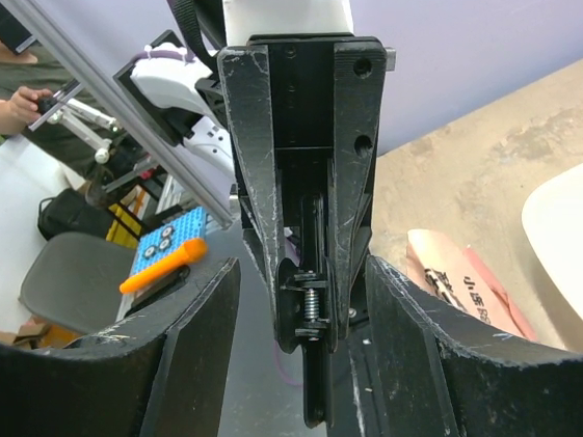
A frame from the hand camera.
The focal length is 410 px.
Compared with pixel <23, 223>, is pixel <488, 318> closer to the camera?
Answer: yes
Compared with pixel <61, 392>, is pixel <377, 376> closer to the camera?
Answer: no
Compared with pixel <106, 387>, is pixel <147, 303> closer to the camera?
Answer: no
